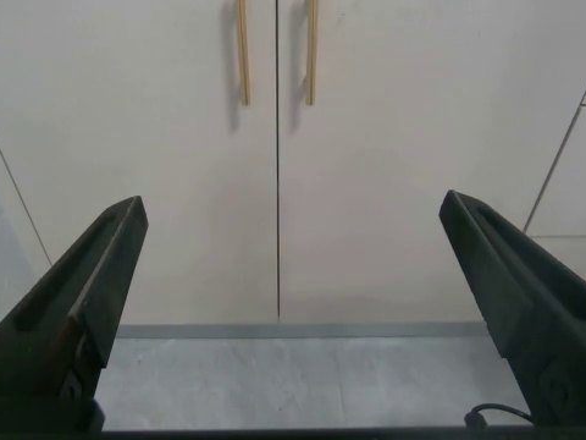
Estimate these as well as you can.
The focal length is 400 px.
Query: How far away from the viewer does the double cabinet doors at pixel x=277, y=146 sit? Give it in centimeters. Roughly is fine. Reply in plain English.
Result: Looking through the camera, the double cabinet doors at pixel x=277, y=146 is about 56 centimeters away.
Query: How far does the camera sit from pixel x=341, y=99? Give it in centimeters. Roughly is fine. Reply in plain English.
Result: The z-distance from the camera to pixel x=341, y=99 is 53 centimeters.
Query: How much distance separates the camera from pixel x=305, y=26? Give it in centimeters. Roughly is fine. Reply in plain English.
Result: The depth of pixel x=305, y=26 is 47 centimeters.
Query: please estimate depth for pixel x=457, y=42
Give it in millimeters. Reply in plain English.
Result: Pixel x=457, y=42 appears at a camera distance of 493 millimeters.
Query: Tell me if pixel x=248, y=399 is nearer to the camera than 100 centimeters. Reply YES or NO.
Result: YES
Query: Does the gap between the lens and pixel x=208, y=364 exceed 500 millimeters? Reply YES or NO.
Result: YES
